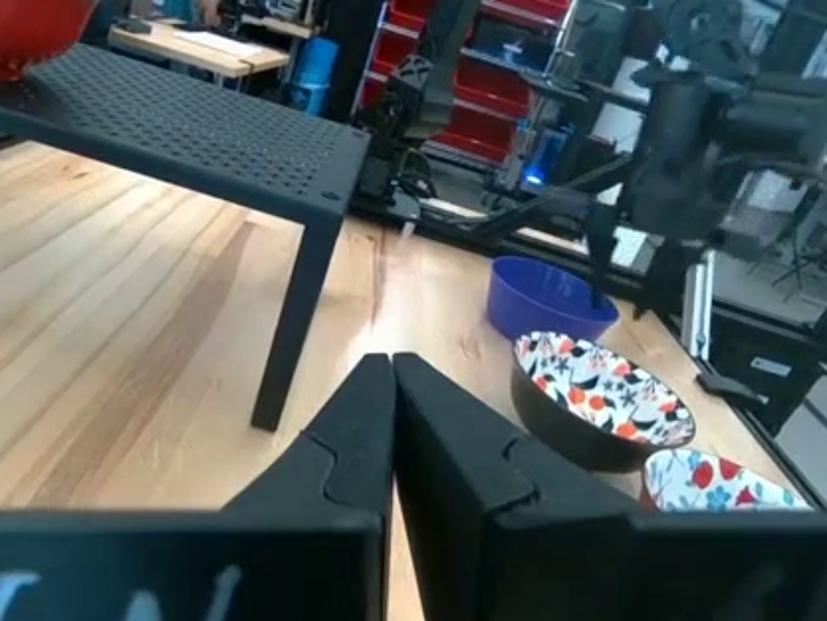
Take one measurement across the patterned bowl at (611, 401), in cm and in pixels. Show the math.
Actual span ≈ 10.7 cm
Opposite edges: (516, 358), (659, 448)
Span in the image = √((659 - 516)² + (448 - 358)²) = 169 px
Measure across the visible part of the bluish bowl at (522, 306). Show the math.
Actual span ≈ 11.5 cm
Opposite edges: (488, 298), (607, 298)
Span in the image = 607 - 488 = 119 px
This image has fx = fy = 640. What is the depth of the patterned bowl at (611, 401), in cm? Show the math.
Distance from the camera = focal length × actual span / span in the image = 640 × 10.7 / 169 = 40.5 cm
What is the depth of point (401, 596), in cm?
28.6
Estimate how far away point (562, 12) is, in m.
3.783
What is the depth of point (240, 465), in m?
0.332
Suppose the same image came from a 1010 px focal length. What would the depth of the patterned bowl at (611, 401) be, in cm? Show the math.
Distance from the camera = focal length × actual span / span in the image = 1010 × 10.7 / 169 = 63.9 cm
